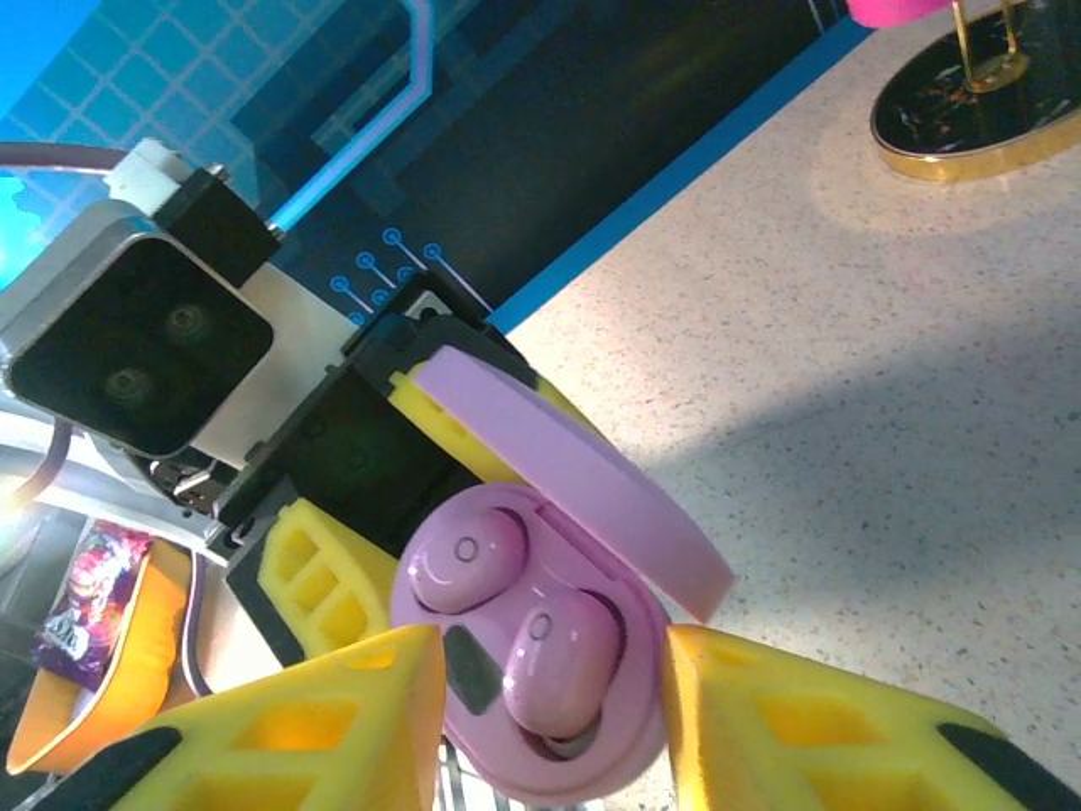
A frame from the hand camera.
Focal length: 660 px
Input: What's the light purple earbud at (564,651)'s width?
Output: 1.5 cm
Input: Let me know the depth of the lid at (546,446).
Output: 8.1 cm
